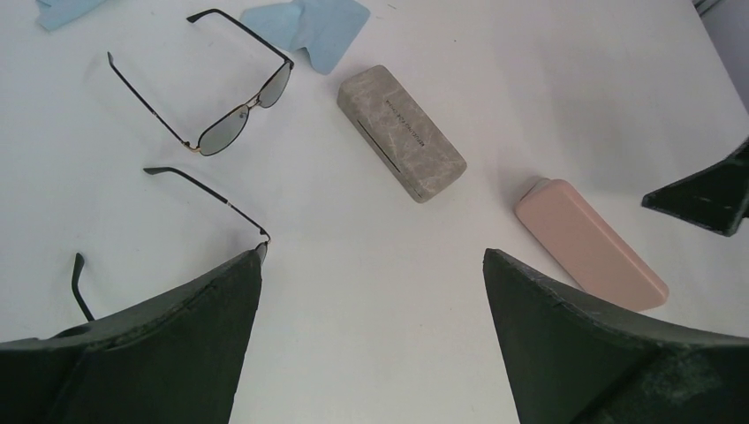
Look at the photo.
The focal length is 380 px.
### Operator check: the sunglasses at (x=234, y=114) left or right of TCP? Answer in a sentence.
Pretty sure it's left.

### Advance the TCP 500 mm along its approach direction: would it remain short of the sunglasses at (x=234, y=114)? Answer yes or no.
No

